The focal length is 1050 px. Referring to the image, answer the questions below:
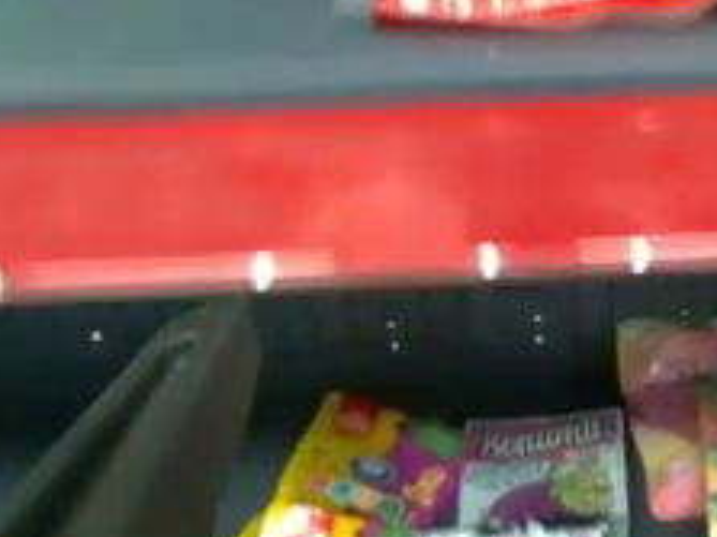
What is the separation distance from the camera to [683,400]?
678mm

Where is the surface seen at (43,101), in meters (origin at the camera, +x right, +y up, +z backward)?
(-0.071, 0.038, -0.277)

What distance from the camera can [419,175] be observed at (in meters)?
0.256

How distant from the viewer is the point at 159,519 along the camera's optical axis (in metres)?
0.102

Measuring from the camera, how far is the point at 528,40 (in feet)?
0.870

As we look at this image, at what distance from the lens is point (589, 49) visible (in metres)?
0.258

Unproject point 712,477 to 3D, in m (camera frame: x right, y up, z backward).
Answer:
(0.213, -0.126, -0.608)

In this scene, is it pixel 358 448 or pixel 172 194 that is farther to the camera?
pixel 358 448

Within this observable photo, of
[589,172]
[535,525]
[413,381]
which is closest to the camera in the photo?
[589,172]

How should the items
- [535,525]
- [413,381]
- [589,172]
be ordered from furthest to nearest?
[413,381]
[535,525]
[589,172]

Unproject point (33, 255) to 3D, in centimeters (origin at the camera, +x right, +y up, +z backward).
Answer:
(-7.6, 0.2, -27.9)

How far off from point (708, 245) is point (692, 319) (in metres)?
0.466

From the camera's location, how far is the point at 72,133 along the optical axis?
274 millimetres

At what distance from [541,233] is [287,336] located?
47.8 centimetres

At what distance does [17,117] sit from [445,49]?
0.102 meters

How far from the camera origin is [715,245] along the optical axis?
0.800 ft

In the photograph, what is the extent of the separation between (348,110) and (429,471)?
45.5cm

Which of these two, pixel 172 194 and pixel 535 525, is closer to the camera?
pixel 172 194

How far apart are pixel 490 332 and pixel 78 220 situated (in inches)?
18.10

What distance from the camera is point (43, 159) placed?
0.275m

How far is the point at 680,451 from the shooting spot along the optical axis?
64.9cm

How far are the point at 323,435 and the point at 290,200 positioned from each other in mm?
457
